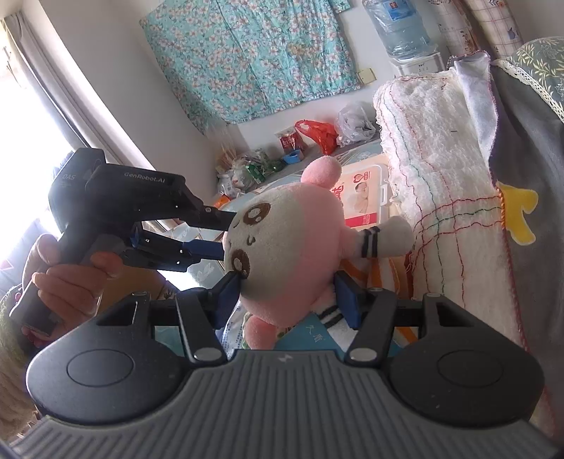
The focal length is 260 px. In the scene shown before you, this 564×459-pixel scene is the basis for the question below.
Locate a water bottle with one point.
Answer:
[398, 28]

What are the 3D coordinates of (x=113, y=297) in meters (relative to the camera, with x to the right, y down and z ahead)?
(-0.294, 0.137, 0.368)

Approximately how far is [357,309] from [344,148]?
154.2cm

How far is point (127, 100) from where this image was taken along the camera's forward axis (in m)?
1.39

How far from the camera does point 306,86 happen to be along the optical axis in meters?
1.54

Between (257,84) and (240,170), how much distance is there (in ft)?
2.00

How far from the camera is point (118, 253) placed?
0.20m

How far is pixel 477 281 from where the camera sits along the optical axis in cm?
12.5

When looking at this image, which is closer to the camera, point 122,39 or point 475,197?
point 475,197

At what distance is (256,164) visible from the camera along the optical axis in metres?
1.81

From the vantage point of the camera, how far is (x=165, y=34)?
55.84 inches

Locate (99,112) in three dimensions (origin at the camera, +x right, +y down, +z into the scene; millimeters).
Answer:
(-1185, -664, 1279)

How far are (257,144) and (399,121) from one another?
173.0 centimetres

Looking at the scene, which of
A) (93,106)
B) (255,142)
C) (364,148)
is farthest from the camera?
(255,142)

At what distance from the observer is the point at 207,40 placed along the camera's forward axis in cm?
142.4

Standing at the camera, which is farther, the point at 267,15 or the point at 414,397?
the point at 267,15

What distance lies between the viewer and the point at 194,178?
1.80 meters

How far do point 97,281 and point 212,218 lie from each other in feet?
0.37
